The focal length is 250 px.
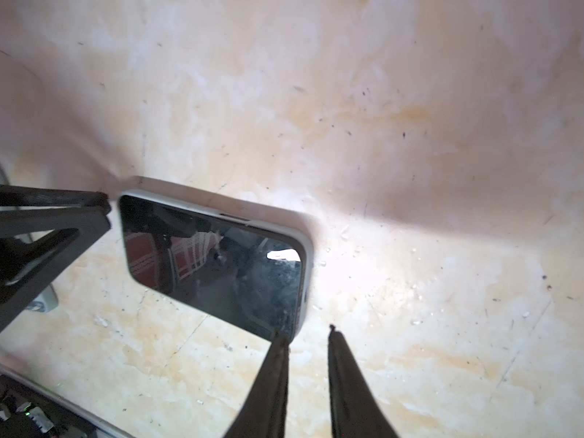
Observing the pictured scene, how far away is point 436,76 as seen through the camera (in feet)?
0.340

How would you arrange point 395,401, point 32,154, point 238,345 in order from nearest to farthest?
point 395,401, point 238,345, point 32,154

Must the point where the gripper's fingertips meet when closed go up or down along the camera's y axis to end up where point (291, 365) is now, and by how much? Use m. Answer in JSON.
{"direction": "down", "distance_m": 0.054}

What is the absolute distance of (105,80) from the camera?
0.567 feet

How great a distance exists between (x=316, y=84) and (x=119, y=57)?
0.440 ft

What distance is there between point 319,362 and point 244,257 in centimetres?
9.0

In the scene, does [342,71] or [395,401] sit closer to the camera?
[342,71]

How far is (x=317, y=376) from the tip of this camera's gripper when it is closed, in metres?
0.105

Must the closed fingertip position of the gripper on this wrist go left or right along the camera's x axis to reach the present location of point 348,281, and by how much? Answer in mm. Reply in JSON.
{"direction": "right", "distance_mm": 30}

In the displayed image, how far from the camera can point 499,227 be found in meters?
0.111

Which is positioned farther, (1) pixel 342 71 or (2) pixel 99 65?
(2) pixel 99 65

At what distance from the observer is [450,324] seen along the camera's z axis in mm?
133

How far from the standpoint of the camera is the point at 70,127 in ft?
0.651

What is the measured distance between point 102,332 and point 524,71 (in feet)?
1.244

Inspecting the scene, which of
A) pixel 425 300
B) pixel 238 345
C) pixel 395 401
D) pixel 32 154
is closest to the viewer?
pixel 425 300

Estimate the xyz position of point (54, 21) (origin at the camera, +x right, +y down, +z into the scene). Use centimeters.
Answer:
(-16.0, -12.5, 17.4)

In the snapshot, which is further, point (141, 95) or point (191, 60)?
point (141, 95)

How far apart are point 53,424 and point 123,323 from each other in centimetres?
24.7

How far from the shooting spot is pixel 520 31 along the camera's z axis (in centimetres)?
9.0

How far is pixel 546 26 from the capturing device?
0.086 metres

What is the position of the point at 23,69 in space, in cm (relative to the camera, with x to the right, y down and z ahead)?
(-20.5, -10.7, 19.9)

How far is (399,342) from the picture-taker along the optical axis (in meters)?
0.148

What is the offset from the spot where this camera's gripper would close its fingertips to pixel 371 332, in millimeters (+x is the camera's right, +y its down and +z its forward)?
(45, 19, 58)

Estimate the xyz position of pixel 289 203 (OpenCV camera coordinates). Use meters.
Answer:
(-0.001, -0.009, 0.148)

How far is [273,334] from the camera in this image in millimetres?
171

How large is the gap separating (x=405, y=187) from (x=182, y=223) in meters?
0.141

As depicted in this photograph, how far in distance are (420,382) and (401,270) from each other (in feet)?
0.240
